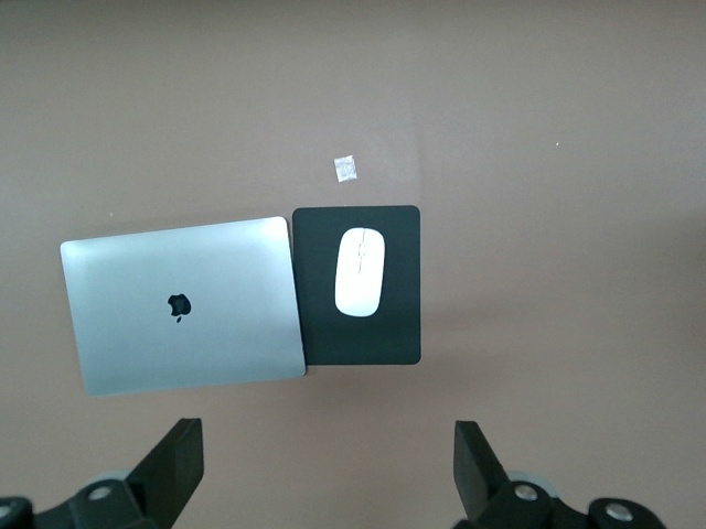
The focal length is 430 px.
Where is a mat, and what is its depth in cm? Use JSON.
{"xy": [397, 331], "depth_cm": 55.7}
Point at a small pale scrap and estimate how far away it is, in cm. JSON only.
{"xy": [346, 168], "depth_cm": 53.9}
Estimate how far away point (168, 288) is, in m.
0.55
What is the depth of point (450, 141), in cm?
53.1
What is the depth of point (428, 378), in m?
0.56
